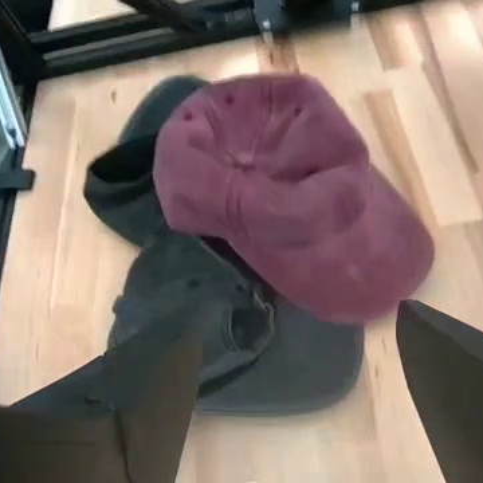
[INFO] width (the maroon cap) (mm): 132
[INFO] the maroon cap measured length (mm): 265
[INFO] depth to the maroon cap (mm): 345
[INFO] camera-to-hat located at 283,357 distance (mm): 341
